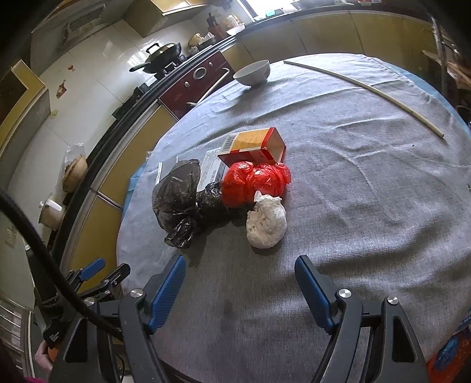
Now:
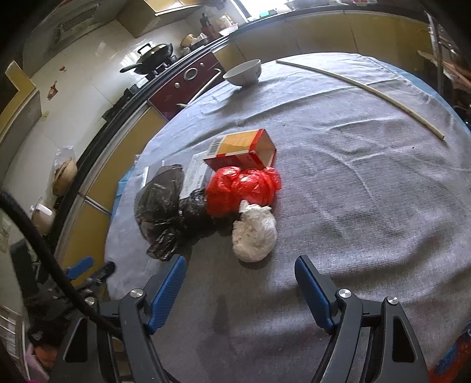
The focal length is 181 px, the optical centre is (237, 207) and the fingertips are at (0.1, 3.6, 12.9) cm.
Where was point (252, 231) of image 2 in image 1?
[265, 219]
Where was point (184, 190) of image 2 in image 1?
[199, 184]
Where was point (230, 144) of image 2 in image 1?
[243, 141]
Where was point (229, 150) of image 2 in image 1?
[242, 147]
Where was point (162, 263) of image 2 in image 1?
[177, 252]
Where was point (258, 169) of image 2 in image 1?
[269, 164]
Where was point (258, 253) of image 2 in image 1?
[270, 239]
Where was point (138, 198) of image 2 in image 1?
[156, 190]
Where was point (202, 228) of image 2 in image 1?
[216, 219]
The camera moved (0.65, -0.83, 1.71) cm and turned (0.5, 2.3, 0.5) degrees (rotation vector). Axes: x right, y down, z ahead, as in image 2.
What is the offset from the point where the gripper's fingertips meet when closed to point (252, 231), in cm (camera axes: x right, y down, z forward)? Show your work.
Match in image 1: (265, 219)
Lens distortion: small
With the camera's turn undone = (265, 219) rotated by (-0.5, -2.3, -0.5) degrees = (258, 220)
Parallax in y = 220 - 231 = -11 px
Pixels from centre = 220 - 207 = 13 px
Depth = (focal length * move down - pixels from centre * move ahead) / parallax = (181 * (-0.83) - 13 * 1.71) / (-11) = (-150.23 - 22.23) / (-11) = -172.46 / (-11) = 15.7 cm
Right of the camera = (x - centre x) * depth / focal length = (252 - 237) * 15.7 / 181 = 1.3 cm
Down from the camera = (y - centre y) * depth / focal length = (231 - 207) * 15.7 / 181 = 2.1 cm
From the fingertips = (right, down, depth) - fingertips = (1.3, 2.1, 15.7) - (0.1, 3.6, 12.9) = (1.2, -1.5, 2.8) cm
Would the fingertips close on that exact spot? no
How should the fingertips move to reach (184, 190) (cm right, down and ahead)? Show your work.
Match in image 1: (199, 184)
Lens distortion: small
With the camera's turn undone = (199, 184) rotated by (-0.5, -2.3, -0.5) degrees = (191, 186)
Parallax in x = 191 - 184 = 7 px, too small to triangulate
Estimated depth ~ 27.0 cm
Right of the camera ~ -8.2 cm
Down from the camera ~ -2.6 cm
From the fingertips = (right, down, depth) - fingertips = (-8.2, -2.6, 27.0) - (0.1, 3.6, 12.9) = (-8.3, -6.2, 14.1) cm
Would the fingertips close on that exact spot? no
